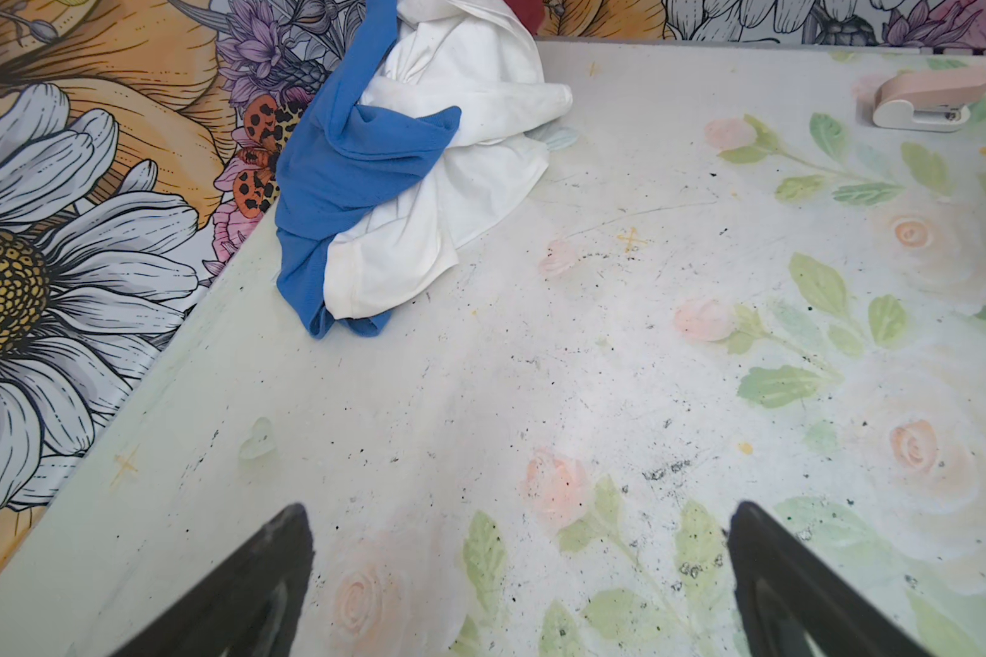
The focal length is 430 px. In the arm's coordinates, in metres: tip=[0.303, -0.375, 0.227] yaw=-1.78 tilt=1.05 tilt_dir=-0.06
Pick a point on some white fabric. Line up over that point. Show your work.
White fabric: pixel (463, 59)
Spot straight below the gripper: (603, 562)
Error right in the picture ≈ -0.077 m
Error up in the picture ≈ 0.371 m
Picture right, in the arm's axes = (cos(yaw), sin(yaw)) = (cos(-1.78), sin(-1.78)) = (-0.208, -0.978)
Picture up, in the arm's axes = (-sin(yaw), cos(yaw)) = (0.978, -0.208)
Move = error right · picture right + error up · picture up = -0.077 · (-0.208, -0.978) + 0.371 · (0.978, -0.208) = (0.379, -0.002) m
Goal = tip + move = (0.303, -0.375) + (0.379, -0.002) = (0.682, -0.377) m
Distance to move = √(0.379² + (-0.002)²) = 0.379 m
Lined up before moving (within 0.02 m)? 0.379 ≥ 0.02, so no
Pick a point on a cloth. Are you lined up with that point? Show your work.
Cloth: pixel (358, 153)
Spot straight below the gripper: (603, 562)
Error right in the picture ≈ -0.177 m
Error up in the picture ≈ 0.297 m
Picture right, in the arm's axes = (cos(yaw), sin(yaw)) = (cos(-1.78), sin(-1.78)) = (-0.208, -0.978)
Picture up, in the arm's axes = (-sin(yaw), cos(yaw)) = (0.978, -0.208)
Move = error right · picture right + error up · picture up = -0.177 · (-0.208, -0.978) + 0.297 · (0.978, -0.208) = (0.327, 0.111) m
Goal = tip + move = (0.303, -0.375) + (0.327, 0.111) = (0.630, -0.264) m
Distance to move = √(0.327² + 0.111²) = 0.345 m
Lined up (within 0.02 m)? 0.345 ≥ 0.02, so no
